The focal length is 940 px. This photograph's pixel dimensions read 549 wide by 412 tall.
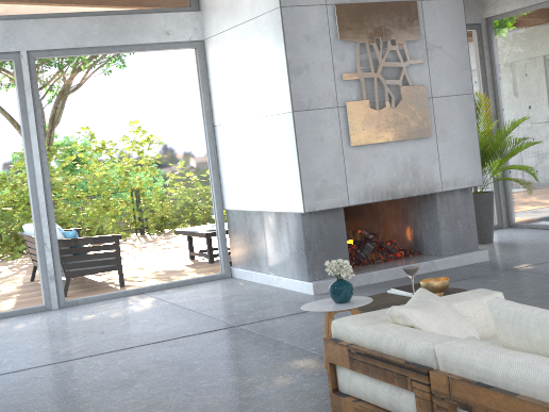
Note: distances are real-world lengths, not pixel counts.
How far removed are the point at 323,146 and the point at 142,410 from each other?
3.91 metres

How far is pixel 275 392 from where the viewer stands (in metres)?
5.55

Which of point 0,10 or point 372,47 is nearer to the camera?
point 372,47

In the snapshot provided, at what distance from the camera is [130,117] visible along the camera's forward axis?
10.3 m

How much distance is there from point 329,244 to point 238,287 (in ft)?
4.29

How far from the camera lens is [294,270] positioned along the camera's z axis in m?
9.19

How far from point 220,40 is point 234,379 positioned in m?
5.01

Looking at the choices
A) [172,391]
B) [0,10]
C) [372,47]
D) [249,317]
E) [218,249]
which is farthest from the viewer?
[218,249]

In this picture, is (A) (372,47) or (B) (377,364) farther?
(A) (372,47)

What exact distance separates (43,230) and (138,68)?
79.2 inches

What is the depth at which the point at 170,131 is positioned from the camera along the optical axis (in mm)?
10453

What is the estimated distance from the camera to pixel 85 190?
10.1 meters

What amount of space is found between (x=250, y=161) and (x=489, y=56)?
4.10m

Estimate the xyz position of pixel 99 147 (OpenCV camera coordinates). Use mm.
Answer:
(-1862, -627, 10139)

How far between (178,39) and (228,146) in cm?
131

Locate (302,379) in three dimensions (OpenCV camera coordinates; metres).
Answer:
(0.17, 1.05, 5.76)

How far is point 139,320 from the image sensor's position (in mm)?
8567

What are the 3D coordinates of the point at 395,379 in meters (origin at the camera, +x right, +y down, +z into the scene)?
(0.54, 0.78, 4.24)

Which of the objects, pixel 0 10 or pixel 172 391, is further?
pixel 0 10

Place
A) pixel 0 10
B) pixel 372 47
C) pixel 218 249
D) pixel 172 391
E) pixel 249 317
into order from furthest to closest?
pixel 218 249 → pixel 0 10 → pixel 372 47 → pixel 249 317 → pixel 172 391

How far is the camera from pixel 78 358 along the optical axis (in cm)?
726

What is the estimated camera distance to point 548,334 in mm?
3547

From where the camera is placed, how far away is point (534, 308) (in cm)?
370
